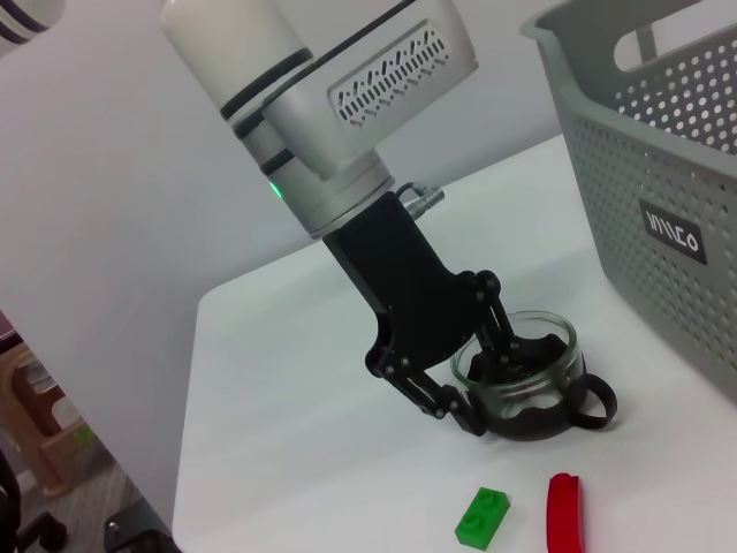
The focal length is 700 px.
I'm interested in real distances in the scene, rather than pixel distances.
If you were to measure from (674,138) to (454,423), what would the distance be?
0.223 m

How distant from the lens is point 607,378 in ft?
1.415

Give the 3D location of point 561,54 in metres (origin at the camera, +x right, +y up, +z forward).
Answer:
(0.106, 0.128, 0.400)

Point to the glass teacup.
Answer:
[524, 373]

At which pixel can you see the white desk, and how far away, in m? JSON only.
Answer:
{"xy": [324, 438], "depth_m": 0.489}

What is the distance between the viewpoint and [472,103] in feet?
2.592

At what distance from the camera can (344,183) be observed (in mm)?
349

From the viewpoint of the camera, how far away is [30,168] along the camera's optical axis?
0.733 meters

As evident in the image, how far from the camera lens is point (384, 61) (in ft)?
1.034

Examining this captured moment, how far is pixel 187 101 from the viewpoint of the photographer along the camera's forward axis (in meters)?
0.731

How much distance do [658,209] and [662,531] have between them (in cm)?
15.6

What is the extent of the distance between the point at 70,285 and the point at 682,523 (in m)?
0.685

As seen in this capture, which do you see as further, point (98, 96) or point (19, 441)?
point (19, 441)

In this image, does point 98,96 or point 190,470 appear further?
point 98,96

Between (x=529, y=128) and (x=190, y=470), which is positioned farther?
(x=529, y=128)

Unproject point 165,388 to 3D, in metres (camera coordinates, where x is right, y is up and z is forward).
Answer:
(-0.264, -0.137, 0.878)

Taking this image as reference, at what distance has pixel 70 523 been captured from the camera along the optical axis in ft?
6.225

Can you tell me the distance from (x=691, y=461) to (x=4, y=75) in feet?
2.251

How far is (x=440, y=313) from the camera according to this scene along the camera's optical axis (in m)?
0.385
